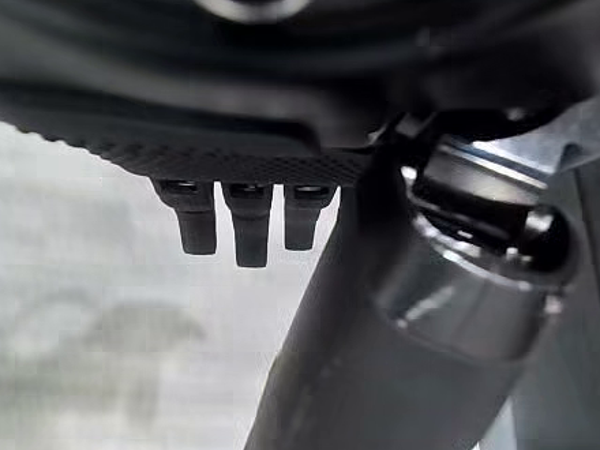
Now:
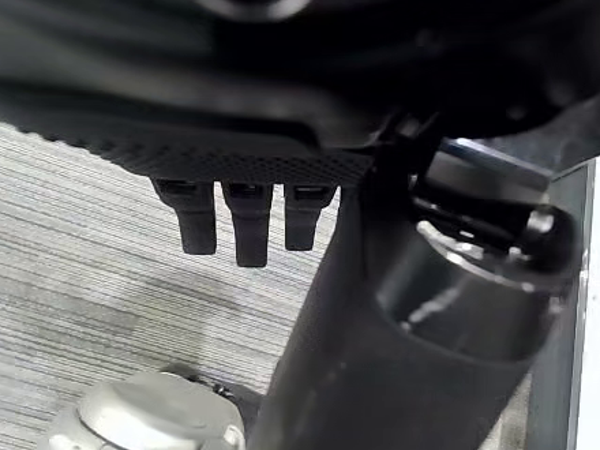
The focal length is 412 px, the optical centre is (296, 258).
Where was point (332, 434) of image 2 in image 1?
on the gripper
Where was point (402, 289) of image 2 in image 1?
on the gripper
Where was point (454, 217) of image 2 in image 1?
on the gripper
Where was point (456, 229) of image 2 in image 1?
on the gripper
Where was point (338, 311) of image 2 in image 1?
on the gripper
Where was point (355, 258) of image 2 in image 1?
on the gripper
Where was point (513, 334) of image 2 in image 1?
on the gripper
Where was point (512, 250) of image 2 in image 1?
on the gripper
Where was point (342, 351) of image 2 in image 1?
on the gripper
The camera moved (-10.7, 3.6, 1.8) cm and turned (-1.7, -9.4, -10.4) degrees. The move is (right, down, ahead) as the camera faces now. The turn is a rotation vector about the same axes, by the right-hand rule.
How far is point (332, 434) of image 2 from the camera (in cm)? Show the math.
In image 1: it moves with the camera, so can't triangulate
Estimated depth ~ 7.8 cm
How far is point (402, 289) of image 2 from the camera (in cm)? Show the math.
In image 1: it moves with the camera, so can't triangulate
Estimated depth ~ 6.5 cm
